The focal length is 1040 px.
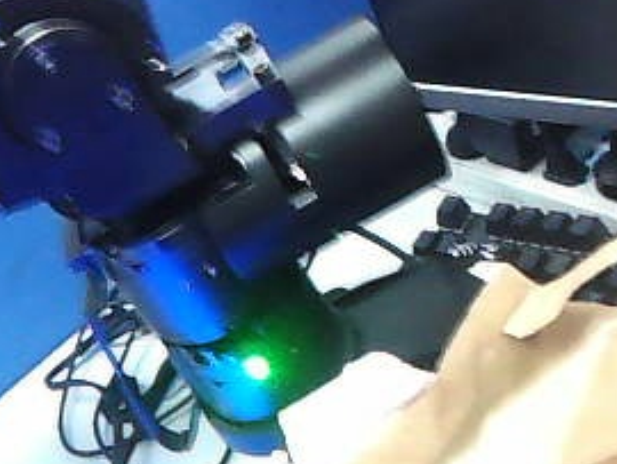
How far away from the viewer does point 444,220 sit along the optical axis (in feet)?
2.172

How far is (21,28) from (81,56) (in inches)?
0.66

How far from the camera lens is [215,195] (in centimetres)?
32.2

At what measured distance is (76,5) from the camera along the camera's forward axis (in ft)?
0.923

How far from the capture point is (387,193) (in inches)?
13.03

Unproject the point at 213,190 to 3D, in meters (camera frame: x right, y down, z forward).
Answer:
(-0.030, -0.013, 0.322)

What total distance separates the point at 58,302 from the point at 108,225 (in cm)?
47.6

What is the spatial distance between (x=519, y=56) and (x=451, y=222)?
0.526 feet

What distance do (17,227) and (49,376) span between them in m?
0.111

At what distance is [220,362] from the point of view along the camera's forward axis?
1.166 ft

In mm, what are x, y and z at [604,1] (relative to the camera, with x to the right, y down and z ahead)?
(130, -101, 464)

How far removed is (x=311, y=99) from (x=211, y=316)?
0.079m

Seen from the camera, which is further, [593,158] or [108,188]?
[593,158]

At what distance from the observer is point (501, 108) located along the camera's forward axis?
0.560 metres

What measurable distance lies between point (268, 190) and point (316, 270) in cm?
42.5

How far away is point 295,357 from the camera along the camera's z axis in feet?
1.180

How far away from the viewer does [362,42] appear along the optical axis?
0.332 m

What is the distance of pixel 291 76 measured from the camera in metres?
0.328

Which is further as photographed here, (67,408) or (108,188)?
(67,408)

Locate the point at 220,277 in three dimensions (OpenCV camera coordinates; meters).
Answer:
(-0.029, 0.015, 0.336)
